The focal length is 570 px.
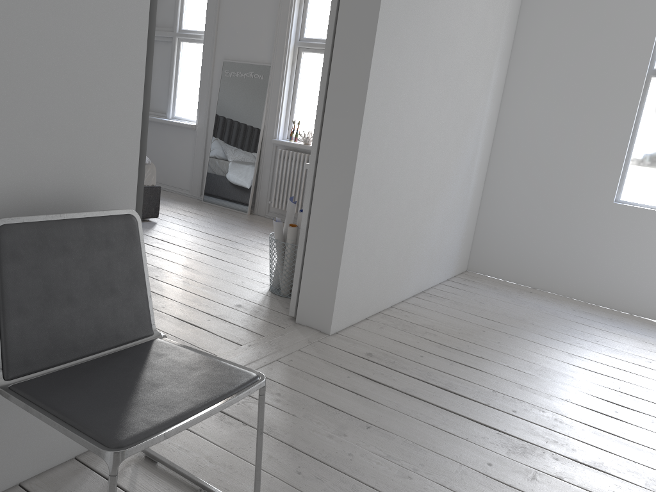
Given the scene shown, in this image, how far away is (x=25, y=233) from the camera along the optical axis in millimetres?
1312

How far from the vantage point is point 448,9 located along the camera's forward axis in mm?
3321

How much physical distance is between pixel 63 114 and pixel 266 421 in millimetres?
1261

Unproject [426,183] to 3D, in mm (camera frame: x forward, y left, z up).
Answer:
(3671, -635, 391)

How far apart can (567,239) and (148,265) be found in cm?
317

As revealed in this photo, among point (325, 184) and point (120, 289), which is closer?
point (120, 289)

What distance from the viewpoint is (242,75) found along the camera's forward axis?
595 cm

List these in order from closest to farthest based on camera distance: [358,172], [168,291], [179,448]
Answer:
[179,448]
[358,172]
[168,291]

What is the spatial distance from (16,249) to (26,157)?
9.8 inches

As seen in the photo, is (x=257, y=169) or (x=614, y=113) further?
(x=257, y=169)

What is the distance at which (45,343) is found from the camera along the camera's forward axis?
4.43ft

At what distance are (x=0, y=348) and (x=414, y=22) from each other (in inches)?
99.3

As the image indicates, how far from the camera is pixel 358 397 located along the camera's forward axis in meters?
2.39

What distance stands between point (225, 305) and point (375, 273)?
2.89ft

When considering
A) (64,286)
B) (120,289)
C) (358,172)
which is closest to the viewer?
(64,286)

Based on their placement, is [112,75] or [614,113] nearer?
[112,75]

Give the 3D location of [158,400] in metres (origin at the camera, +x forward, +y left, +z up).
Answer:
(1.27, 0.38, -0.35)

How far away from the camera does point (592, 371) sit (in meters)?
3.06

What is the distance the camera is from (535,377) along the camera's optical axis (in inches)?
112

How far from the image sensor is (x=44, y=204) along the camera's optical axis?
1.47 m

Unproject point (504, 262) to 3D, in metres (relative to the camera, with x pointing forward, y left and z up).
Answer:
(4.76, -1.48, -0.16)

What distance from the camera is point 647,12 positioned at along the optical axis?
159 inches

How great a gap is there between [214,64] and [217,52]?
0.13m
